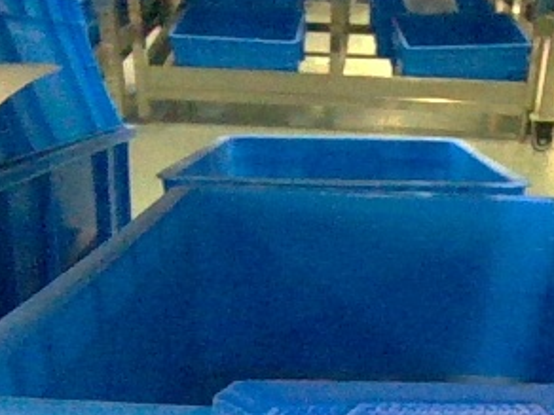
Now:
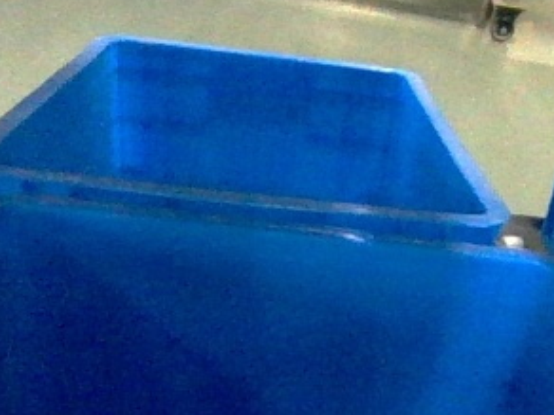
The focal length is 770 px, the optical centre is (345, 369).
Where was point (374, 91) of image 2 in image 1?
[431, 156]
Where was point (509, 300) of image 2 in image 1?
[535, 228]
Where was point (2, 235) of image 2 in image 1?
[196, 205]
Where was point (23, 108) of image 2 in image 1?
[186, 160]
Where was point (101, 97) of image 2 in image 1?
[226, 173]
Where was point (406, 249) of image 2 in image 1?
[459, 196]
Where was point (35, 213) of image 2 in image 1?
[215, 190]
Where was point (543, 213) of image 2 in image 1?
out of view
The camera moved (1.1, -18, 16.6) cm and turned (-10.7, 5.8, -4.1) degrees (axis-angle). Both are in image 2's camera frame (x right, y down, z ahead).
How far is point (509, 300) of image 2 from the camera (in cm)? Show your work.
Match in image 1: (535, 228)
Lens distortion: small
With the camera's turn undone = (535, 228) rotated by (10.7, -5.8, 4.1) degrees = (477, 89)
Parallax in y = 89 - 300 = -211 px
Pixels from centre = 89 - 369 = -280 px
Depth = (focal length · move down - pixels from centre · move ahead) / parallax = (770 · (-18) - (-280) · 16.6) / (-211) = (-13860 - (-4648)) / (-211) = -9212 / (-211) = 43.7 cm
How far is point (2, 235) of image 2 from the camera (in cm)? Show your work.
Match in image 1: (196, 205)
Lens distortion: small
With the camera's turn undone = (196, 205) rotated by (10.7, -5.8, 4.1) degrees = (120, 26)
Parallax in y = 26 - 235 = -209 px
Pixels from centre = 26 - 369 = -343 px
Depth = (focal length · move down - pixels from centre · move ahead) / parallax = (770 · (-18) - (-343) · 16.6) / (-209) = (-13860 - (-5693.8)) / (-209) = -8166.2 / (-209) = 39.1 cm
